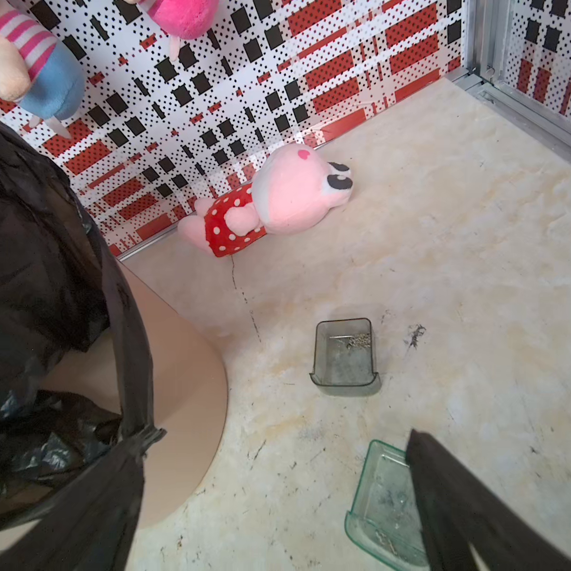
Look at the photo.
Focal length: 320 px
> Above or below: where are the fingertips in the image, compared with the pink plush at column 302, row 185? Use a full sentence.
In the image, the fingertips are below the pink plush at column 302, row 185.
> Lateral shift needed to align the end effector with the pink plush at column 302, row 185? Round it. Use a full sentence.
Lining my fingers up with the pink plush at column 302, row 185 takes a sideways move of 0.03 m to the right.
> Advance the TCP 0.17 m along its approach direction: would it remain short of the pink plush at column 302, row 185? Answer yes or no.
Yes.
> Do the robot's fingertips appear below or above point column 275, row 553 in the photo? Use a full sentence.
The robot's fingertips appear above point column 275, row 553 in the photo.
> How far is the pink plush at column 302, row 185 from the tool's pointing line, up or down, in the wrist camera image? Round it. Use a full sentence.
The up/down move of the end effector in its own frame that lines it up with the pink plush at column 302, row 185 is 0.02 m up.
